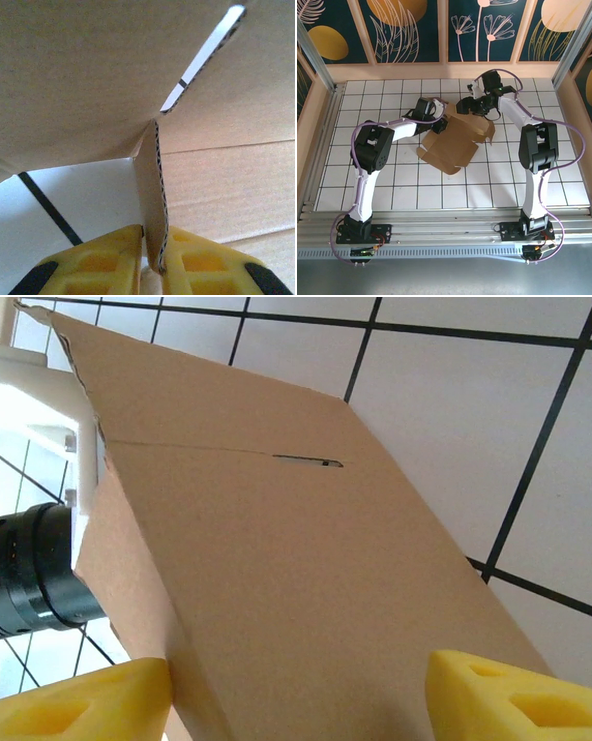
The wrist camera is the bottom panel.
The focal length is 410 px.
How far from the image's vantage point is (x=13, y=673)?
470mm

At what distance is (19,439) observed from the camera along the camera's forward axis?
0.48 meters

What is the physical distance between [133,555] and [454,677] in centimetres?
7.4

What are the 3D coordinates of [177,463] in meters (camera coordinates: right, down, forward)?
(-0.033, -0.015, 0.112)

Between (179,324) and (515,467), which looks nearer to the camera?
(515,467)

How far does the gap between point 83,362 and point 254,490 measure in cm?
6.2

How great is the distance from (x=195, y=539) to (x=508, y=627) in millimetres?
139

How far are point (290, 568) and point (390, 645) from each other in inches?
1.41

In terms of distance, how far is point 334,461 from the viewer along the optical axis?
17.1cm

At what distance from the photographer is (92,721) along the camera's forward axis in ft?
0.20

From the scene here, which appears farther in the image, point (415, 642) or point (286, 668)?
point (415, 642)

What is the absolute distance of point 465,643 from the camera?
0.14 meters

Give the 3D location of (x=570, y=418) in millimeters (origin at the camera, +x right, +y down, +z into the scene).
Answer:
(113, -42, 170)

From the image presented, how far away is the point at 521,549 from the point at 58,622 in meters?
0.21

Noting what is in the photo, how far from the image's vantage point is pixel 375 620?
11.8 cm

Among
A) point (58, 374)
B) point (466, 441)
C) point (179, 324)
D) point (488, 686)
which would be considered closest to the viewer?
point (488, 686)

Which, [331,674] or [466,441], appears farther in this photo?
[466,441]

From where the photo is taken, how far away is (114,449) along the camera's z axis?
10.2 cm

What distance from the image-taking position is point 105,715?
6.5 cm

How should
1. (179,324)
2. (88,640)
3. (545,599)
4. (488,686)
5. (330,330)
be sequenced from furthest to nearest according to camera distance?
1. (88,640)
2. (179,324)
3. (330,330)
4. (545,599)
5. (488,686)

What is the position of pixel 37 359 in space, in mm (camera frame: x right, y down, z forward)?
(-80, -49, 124)

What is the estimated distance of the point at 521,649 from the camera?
0.539ft

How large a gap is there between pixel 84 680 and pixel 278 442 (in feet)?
0.34
